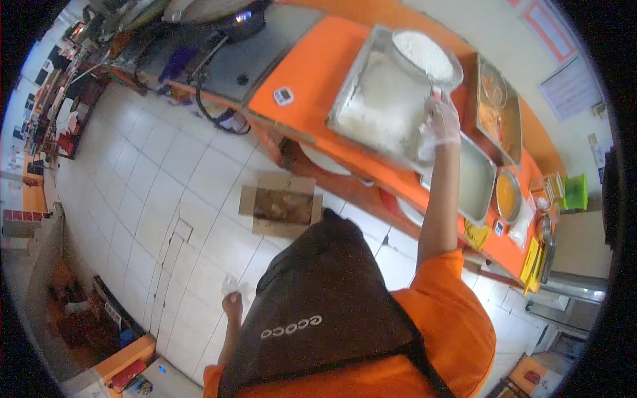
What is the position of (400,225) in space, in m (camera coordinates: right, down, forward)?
(0.732, 0.216, 1.463)

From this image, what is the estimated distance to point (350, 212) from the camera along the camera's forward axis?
1.510 meters

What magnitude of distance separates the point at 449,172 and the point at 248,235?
1406mm

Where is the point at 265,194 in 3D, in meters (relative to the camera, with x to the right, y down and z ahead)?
(-0.254, -0.020, 1.243)

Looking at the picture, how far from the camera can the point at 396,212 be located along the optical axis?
4.639ft

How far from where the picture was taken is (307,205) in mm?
1245

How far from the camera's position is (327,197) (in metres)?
1.533

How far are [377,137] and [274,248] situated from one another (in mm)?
1131

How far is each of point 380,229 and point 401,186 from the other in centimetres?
96.7

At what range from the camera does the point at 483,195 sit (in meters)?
0.565

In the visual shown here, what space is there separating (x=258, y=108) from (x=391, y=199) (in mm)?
1122

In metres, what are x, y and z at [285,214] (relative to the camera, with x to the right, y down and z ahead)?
(-0.133, 0.099, 1.233)

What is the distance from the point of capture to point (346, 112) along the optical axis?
0.637 m

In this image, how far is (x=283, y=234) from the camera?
1.233 m

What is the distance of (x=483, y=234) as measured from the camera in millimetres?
619

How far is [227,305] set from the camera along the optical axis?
0.592 metres

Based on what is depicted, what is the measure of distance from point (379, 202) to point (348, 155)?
892mm
